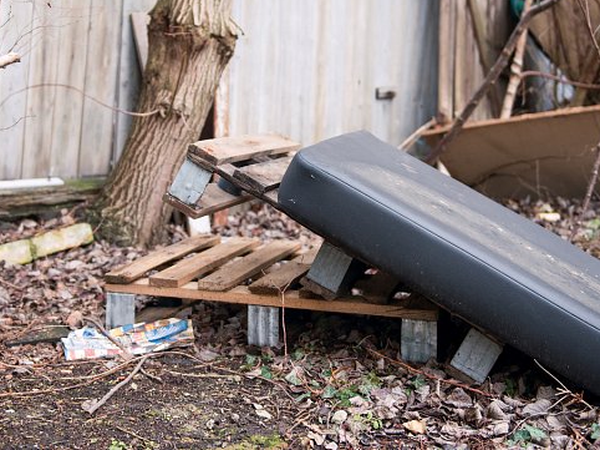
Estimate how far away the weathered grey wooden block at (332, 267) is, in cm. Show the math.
Opposite edges: (343, 251), (319, 296)
Physical size: about 23.0 cm
Size in pixels = sqrt((343 - 319)^2 + (296 - 251)^2) = 51 px
Focal length: about 750 px
Distance = focal length * physical size / size in pixels = 750 * 23.0 / 51 = 338.2 cm
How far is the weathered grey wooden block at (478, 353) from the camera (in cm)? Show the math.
Opposite edges: (488, 336), (462, 380)
Physical size: about 21.3 cm
Size in pixels = sqrt((488 - 462)^2 + (380 - 336)^2) = 51 px
Distance = focal length * physical size / size in pixels = 750 * 21.3 / 51 = 313.2 cm
